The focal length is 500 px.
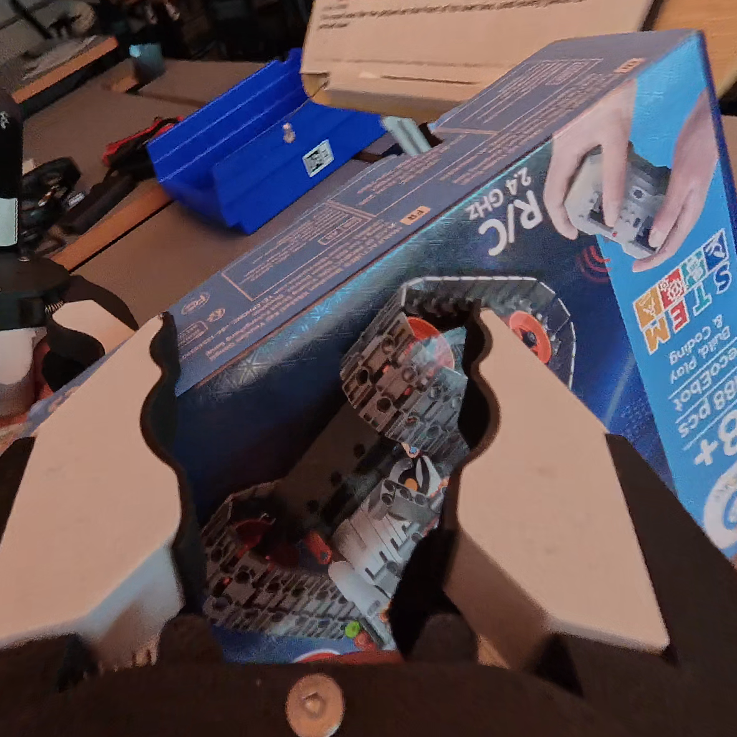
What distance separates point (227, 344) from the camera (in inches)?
4.98

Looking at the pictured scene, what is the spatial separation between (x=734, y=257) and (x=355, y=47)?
325 millimetres

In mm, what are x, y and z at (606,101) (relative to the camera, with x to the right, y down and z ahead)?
(63, -73, 142)

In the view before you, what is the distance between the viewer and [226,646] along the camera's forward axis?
14.3 centimetres

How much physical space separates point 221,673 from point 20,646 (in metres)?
0.025

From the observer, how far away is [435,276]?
13.7 centimetres

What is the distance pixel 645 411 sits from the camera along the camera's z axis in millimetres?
188

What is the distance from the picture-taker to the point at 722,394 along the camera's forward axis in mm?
203

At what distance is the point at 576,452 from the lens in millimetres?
89

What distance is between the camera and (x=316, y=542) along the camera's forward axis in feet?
0.481

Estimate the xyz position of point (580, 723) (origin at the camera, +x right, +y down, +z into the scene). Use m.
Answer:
(0.020, 0.034, 0.051)

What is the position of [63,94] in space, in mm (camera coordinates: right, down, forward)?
(-1068, -951, 1620)

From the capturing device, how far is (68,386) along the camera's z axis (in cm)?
15.6

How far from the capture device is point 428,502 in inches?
6.31
